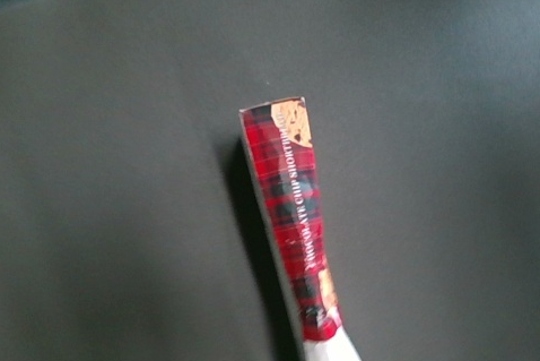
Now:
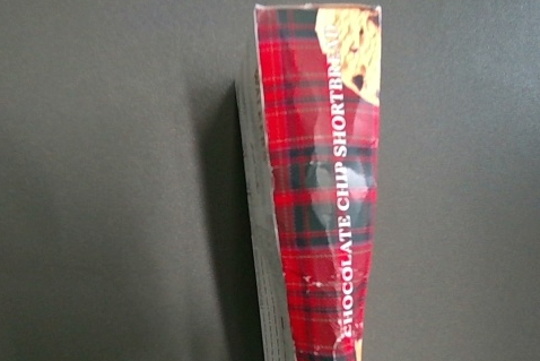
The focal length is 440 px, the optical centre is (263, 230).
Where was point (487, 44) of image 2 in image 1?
[402, 77]
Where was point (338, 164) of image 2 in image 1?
[293, 181]
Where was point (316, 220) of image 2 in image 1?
[286, 210]
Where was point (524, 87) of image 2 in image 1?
[435, 100]
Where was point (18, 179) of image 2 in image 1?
[124, 217]
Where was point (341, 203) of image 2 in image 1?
[298, 200]
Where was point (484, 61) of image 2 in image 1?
[402, 89]
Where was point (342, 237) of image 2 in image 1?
[301, 216]
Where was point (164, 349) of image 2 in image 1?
[224, 306]
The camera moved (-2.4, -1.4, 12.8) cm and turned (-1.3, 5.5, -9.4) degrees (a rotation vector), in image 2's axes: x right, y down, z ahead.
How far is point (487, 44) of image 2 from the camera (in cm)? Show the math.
Match in image 1: (402, 77)
Lens distortion: small
Without the rotation = (402, 77) rotated by (1.3, -5.5, 9.4) degrees = (381, 91)
Disparity in x = 381 − 487 = -106 px
Pixels from centre = 381 − 263 = 118 px
Depth = (focal length × move right − pixels from centre × move ahead) ÷ disparity = (440 × (-2.4) − 118 × 12.8) ÷ (-106) = (-1056 − 1510.4) ÷ (-106) = -2566.4 ÷ (-106) = 24.2 cm
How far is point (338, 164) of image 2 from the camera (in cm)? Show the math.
Match in image 1: (293, 181)
Lens distortion: small
Without the rotation = (293, 181) rotated by (1.3, -5.5, 9.4) degrees = (259, 173)
Disparity in x = 259 − 338 = -79 px
Pixels from centre = 259 − 263 = -4 px
Depth = (focal length × move right − pixels from centre × move ahead) ÷ disparity = (440 × (-2.4) − (-4) × 12.8) ÷ (-79) = (-1056 − (-51.2)) ÷ (-79) = -1004.8 ÷ (-79) = 12.7 cm
